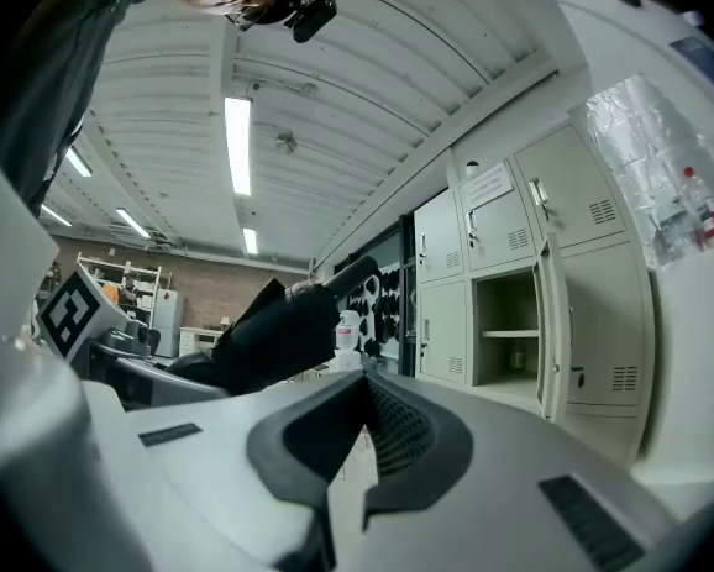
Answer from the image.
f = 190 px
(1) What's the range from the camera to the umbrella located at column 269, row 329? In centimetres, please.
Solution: Approximately 15.0 cm
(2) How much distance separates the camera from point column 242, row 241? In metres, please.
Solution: Approximately 3.406 m
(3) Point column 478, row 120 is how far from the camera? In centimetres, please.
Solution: Approximately 96.4 cm
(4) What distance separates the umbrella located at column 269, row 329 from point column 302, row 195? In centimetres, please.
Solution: Approximately 271.8 cm
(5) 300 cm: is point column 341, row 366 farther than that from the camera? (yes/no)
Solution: No
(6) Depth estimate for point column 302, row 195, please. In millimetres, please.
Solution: Approximately 2429 mm
